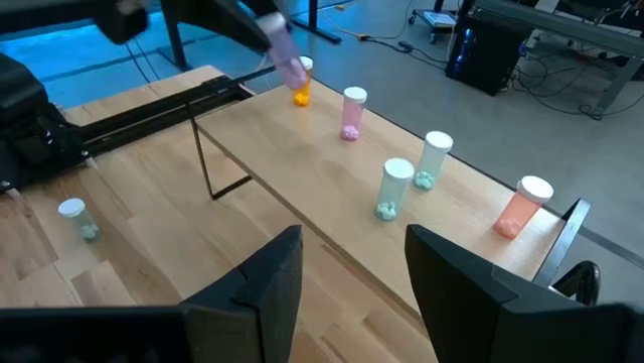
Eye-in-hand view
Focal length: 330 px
Someone behind the camera has a finger on the red bottle near (524, 206). Should I tell them to slide it right or left to reach the tiny pink medicine bottle near (285, 49)?
Left
If you set aside whichever of the red bottle near (524, 206) and the orange bottle near (302, 99) is farther from the camera, is the red bottle near (524, 206) what remains?
Yes
Horizontally in the camera view, the space between the orange bottle near (302, 99) and the red bottle near (524, 206) lies on which side of the orange bottle near (302, 99), right or left?
Right
From the wrist camera's view, which side of the orange bottle near (302, 99) faces away from the gripper: right or left?
Left
In a y-up frame laid over the photo, is the y component of the offset vector from the red bottle near (524, 206) toward the orange bottle near (302, 99) negative or positive?
Positive
